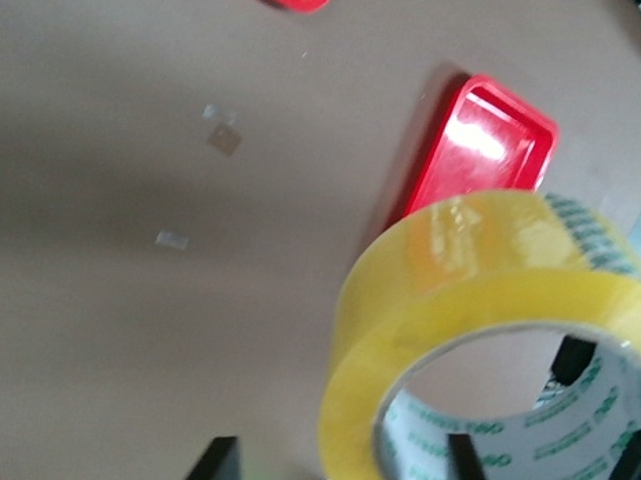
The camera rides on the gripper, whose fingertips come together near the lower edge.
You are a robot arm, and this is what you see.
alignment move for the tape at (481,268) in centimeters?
right 4.4cm, then up 5.8cm
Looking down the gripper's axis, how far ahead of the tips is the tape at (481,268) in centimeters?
1.3cm
